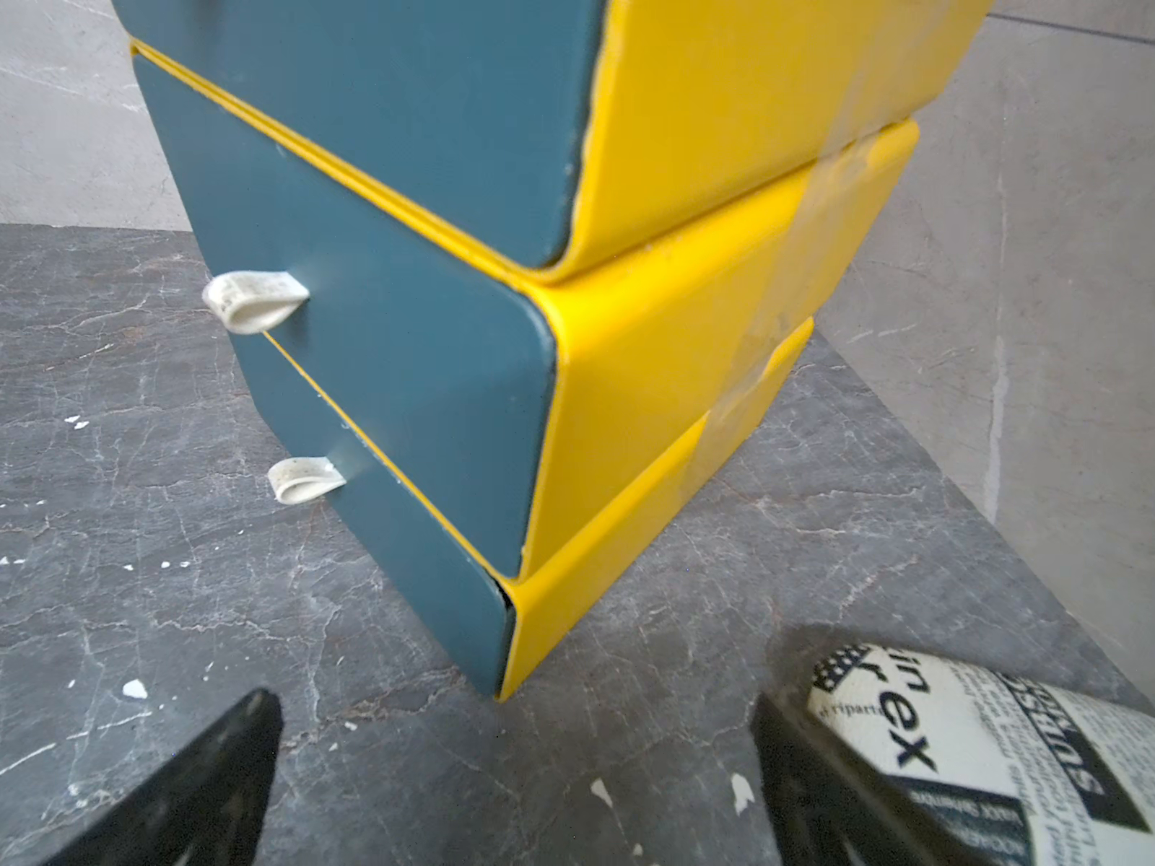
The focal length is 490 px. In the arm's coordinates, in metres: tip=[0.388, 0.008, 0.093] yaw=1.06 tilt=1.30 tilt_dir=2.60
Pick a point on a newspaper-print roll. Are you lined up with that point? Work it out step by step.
Newspaper-print roll: at (982, 757)
Where the gripper would land if it went straight down: (502, 820)
Error right in the picture ~ 0.141 m
Error up in the picture ~ 0.011 m
Picture right, in the arm's axes = (cos(yaw), sin(yaw)) = (cos(1.06), sin(1.06)) = (0.489, 0.872)
Picture up, in the arm's axes = (-sin(yaw), cos(yaw)) = (-0.872, 0.489)
Move = error right * picture right + error up * picture up = 0.141 * (0.489, 0.872) + 0.011 * (-0.872, 0.489) = (0.059, 0.128) m
New position = tip + move = (0.388, 0.008) + (0.059, 0.128) = (0.447, 0.136) m
Distance to move = sqrt(0.059**2 + 0.128**2) = 0.141 m
Lined up (within 0.02 m)? 0.141 >= 0.02, so no
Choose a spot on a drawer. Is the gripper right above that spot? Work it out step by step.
Drawer: at (384, 300)
Where the gripper would land if it went straight down: (502, 820)
Error right in the picture ~ -0.035 m
Error up in the picture ~ 0.056 m
Picture right, in the arm's axes = (cos(yaw), sin(yaw)) = (cos(1.06), sin(1.06)) = (0.489, 0.872)
Picture up, in the arm's axes = (-sin(yaw), cos(yaw)) = (-0.872, 0.489)
Move = error right * picture right + error up * picture up = -0.035 * (0.489, 0.872) + 0.056 * (-0.872, 0.489) = (-0.066, -0.003) m
New position = tip + move = (0.388, 0.008) + (-0.066, -0.003) = (0.322, 0.005) m
Distance to move = sqrt((-0.066)**2 + (-0.003)**2) = 0.066 m
Lined up (within 0.02 m)? 0.066 >= 0.02, so no
